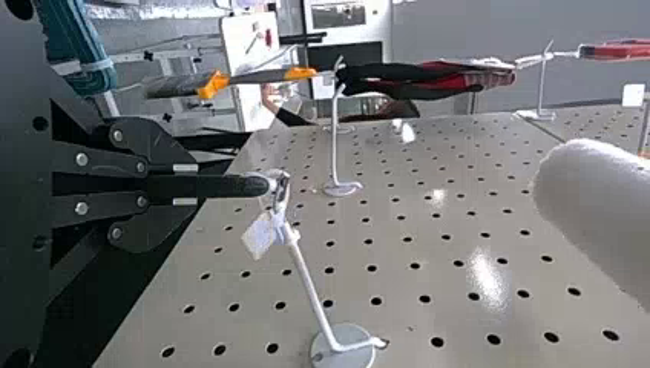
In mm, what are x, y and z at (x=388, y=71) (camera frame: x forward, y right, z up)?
(404, 71, 135)

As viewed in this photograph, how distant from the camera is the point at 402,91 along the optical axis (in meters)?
0.403

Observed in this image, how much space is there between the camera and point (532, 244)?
0.233 m

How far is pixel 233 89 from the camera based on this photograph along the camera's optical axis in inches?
54.68

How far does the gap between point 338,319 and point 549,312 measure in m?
0.117

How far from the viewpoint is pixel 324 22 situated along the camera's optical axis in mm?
5424

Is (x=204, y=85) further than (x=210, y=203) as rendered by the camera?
Yes

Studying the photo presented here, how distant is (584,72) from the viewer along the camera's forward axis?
9.958 ft

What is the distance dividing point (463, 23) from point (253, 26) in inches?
124.25

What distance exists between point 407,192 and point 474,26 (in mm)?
4260

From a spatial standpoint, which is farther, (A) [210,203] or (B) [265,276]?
(A) [210,203]

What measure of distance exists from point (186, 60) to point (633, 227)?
5.328ft

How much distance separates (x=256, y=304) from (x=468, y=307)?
0.412 feet

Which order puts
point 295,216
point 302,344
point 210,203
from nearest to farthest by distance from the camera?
point 302,344 < point 295,216 < point 210,203

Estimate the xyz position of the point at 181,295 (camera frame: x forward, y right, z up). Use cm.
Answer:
(21.8, -9.8, -7.4)

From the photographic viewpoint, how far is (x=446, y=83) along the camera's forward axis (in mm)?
421

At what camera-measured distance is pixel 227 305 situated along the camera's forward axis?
20.7 cm

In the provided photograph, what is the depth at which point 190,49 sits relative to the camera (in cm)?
141.4

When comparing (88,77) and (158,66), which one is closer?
(88,77)

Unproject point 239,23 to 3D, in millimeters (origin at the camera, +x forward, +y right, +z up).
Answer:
(1471, -401, 705)

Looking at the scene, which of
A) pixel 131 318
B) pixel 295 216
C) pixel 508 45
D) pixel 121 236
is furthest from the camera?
pixel 508 45

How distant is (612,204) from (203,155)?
506mm

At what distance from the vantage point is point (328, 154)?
0.410 m
